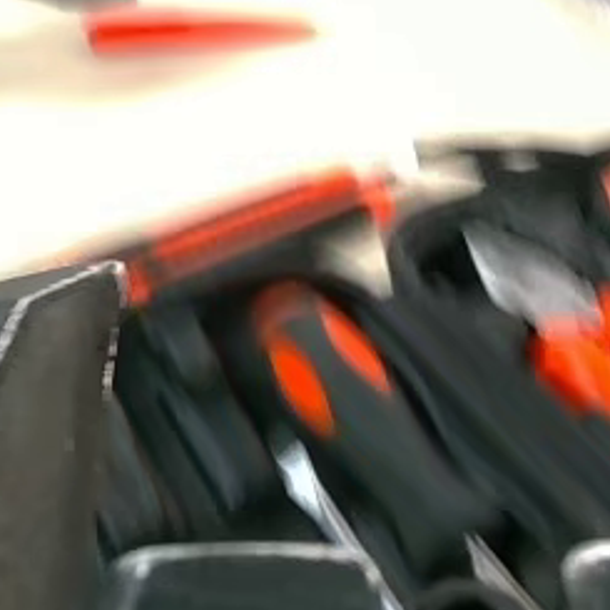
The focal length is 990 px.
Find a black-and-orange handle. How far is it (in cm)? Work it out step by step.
Location: (352, 414)
Edges: (323, 464), (404, 402)
Span in pixels = √((404 − 323)² + (464 − 402)²) = 102 px
Real span ≈ 2.4 cm
Distance = focal length × real span ÷ span in pixels = 990 × 2.4 ÷ 102 = 23.3 cm
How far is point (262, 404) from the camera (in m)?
0.249
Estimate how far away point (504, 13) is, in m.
0.490
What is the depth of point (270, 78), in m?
0.431
